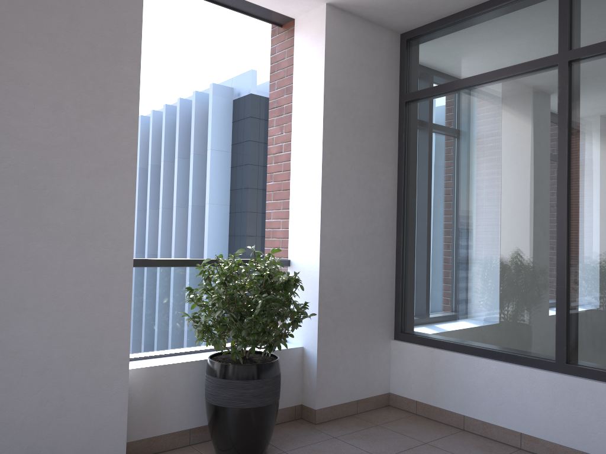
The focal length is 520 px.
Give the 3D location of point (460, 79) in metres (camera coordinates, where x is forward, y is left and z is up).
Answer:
(3.70, -1.11, 1.04)

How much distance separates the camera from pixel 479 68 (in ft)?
11.9

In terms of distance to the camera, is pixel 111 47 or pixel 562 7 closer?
pixel 111 47

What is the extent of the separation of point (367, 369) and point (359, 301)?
52cm

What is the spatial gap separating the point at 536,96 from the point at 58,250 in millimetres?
2902

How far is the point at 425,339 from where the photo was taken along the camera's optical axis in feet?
12.6

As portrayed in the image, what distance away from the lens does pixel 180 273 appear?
10.9 feet

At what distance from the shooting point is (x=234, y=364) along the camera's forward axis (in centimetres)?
287

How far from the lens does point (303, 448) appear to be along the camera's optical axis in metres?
3.12

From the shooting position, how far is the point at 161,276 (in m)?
3.23

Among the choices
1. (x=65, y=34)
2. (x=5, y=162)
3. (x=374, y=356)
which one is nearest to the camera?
(x=5, y=162)

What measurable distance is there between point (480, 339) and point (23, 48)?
10.3 ft

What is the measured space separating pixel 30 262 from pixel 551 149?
2.96 m

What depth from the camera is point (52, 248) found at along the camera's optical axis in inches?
98.9

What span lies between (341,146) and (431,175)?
72 centimetres

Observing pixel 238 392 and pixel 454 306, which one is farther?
pixel 454 306

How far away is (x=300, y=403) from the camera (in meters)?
3.66

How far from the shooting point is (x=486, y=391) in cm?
340

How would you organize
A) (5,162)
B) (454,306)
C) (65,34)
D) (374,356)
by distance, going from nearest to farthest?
(5,162) < (65,34) < (454,306) < (374,356)

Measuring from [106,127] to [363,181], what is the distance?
6.15 ft

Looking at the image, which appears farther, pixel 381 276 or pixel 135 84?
pixel 381 276

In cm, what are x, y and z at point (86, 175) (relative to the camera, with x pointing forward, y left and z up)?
(262, 108, 26)

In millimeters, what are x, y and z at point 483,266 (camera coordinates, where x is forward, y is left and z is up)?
(3525, -1210, -264)
